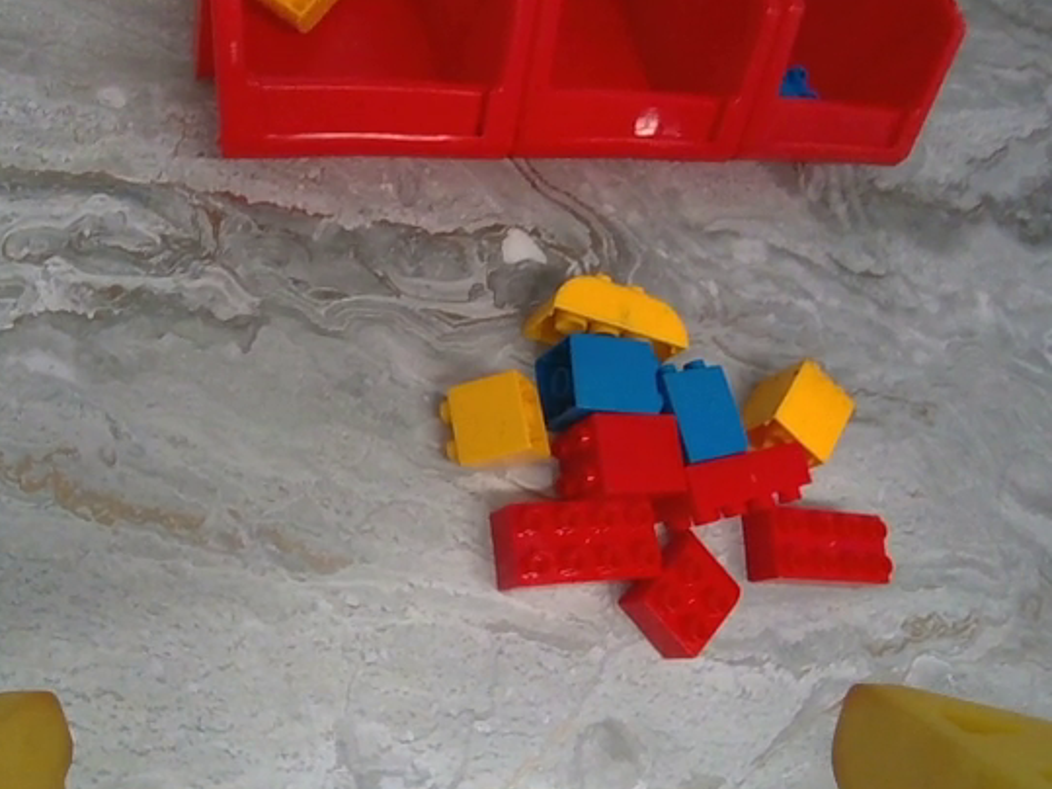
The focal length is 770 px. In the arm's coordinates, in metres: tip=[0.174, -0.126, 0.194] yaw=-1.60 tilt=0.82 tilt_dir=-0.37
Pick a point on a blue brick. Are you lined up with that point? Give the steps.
Blue brick: pixel (590, 373)
Where the gripper would land, going straight down: (264, 704)
Error right in the image ≈ 0.113 m
Error up in the image ≈ 0.124 m
Image right, in the arm's axes = (cos(yaw), sin(yaw)) = (cos(-1.60), sin(-1.60)) = (-0.029, -1.000)
Image up, in the arm's axes = (-sin(yaw), cos(yaw)) = (1.000, -0.029)
Move = error right * image right + error up * image up = 0.113 * (-0.029, -1.000) + 0.124 * (1.000, -0.029) = (0.121, -0.117) m
Goal = tip + move = (0.174, -0.126) + (0.121, -0.117) = (0.295, -0.243) m
Distance to move = sqrt(0.121^2 + (-0.117)^2) = 0.168 m
Lined up (within 0.02 m)? 0.168 >= 0.02, so no
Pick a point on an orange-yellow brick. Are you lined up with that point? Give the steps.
Orange-yellow brick: pixel (303, 8)
Where the gripper would land, going straight down: (264, 704)
Error right in the image ≈ -0.008 m (measured parallel to the ground, though from here the point appears right of the landing spot)
Error up in the image ≈ 0.271 m
Image right, in the arm's axes = (cos(yaw), sin(yaw)) = (cos(-1.60), sin(-1.60)) = (-0.029, -1.000)
Image up, in the arm's axes = (-sin(yaw), cos(yaw)) = (1.000, -0.029)
Move = error right * image right + error up * image up = -0.008 * (-0.029, -1.000) + 0.271 * (1.000, -0.029) = (0.271, 0.000) m
Goal = tip + move = (0.174, -0.126) + (0.271, 0.000) = (0.445, -0.126) m
Distance to move = sqrt(0.271^2 + 0.000^2) = 0.271 m
Lined up (within 0.02 m)? 0.271 >= 0.02, so no
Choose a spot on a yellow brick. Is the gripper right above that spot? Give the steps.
Yellow brick: pixel (494, 418)
Where the gripper would land, going straight down: (264, 704)
Error right in the image ≈ 0.076 m
Error up in the image ≈ 0.103 m
Image right, in the arm's axes = (cos(yaw), sin(yaw)) = (cos(-1.60), sin(-1.60)) = (-0.029, -1.000)
Image up, in the arm's axes = (-sin(yaw), cos(yaw)) = (1.000, -0.029)
Move = error right * image right + error up * image up = 0.076 * (-0.029, -1.000) + 0.103 * (1.000, -0.029) = (0.101, -0.079) m
Goal = tip + move = (0.174, -0.126) + (0.101, -0.079) = (0.275, -0.205) m
Distance to move = sqrt(0.101^2 + (-0.079)^2) = 0.128 m
Lined up (within 0.02 m)? 0.128 >= 0.02, so no
